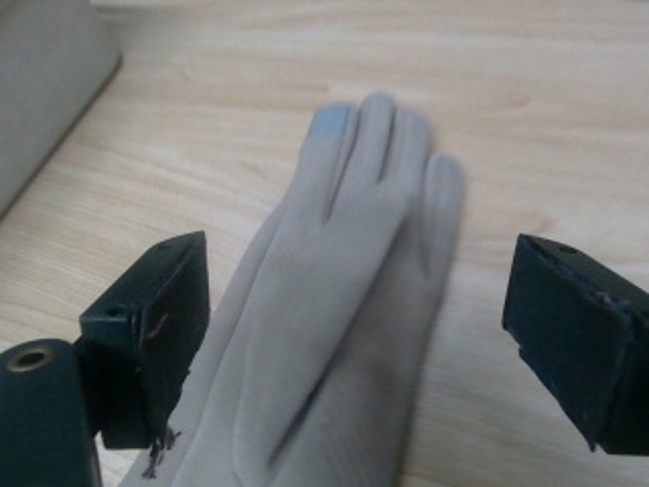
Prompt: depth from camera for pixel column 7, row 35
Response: approximately 21.5 cm

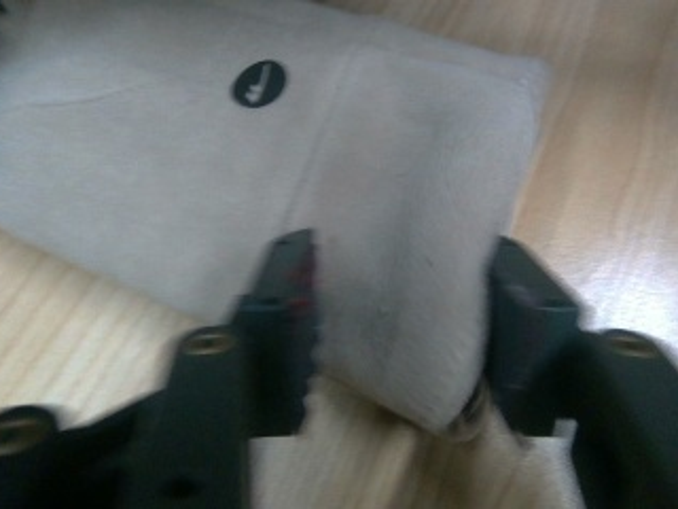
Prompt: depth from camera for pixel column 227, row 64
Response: approximately 13.1 cm

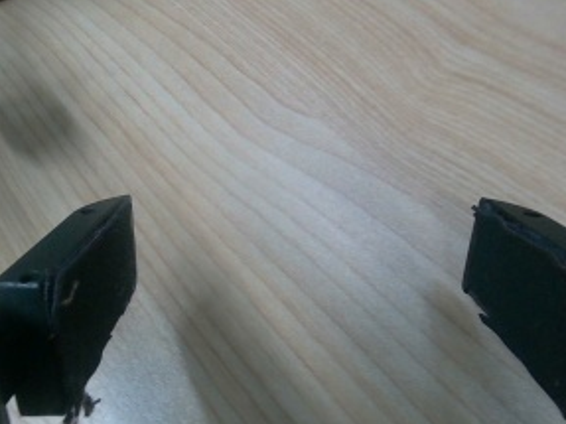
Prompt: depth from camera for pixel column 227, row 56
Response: approximately 16.4 cm

